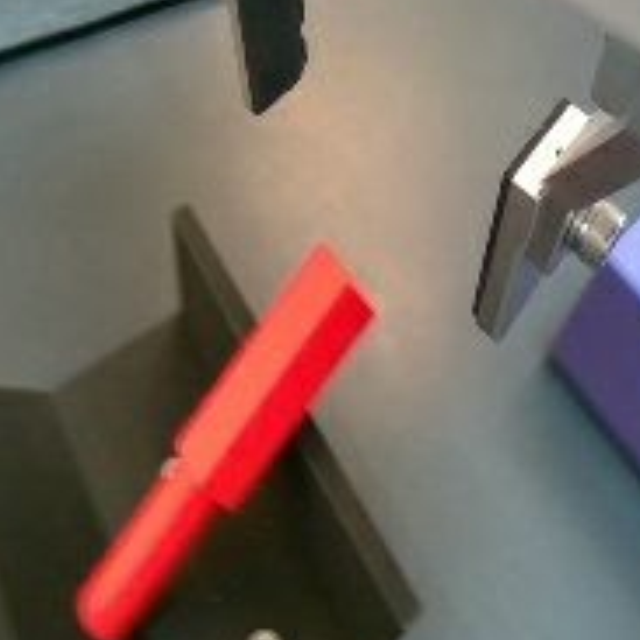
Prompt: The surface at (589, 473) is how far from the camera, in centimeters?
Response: That's 21.4 centimeters.

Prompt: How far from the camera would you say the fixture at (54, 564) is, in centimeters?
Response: The depth is 15.4 centimeters.

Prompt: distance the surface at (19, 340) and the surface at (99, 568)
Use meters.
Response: Just about 0.080 meters.

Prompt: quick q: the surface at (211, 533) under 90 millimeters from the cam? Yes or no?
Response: no

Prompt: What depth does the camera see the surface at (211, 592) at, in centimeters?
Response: 17.2 centimeters.

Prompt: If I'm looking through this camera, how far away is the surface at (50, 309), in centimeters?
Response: The camera is 21.6 centimeters from the surface at (50, 309).

